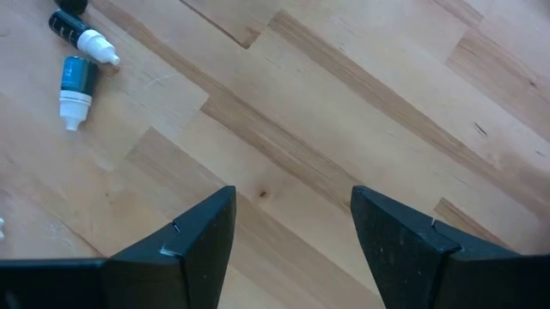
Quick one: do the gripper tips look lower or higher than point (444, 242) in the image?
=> higher
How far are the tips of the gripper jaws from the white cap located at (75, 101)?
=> 16.9 centimetres
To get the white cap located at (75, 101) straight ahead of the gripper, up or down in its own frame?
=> up
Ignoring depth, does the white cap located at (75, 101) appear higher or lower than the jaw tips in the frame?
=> higher
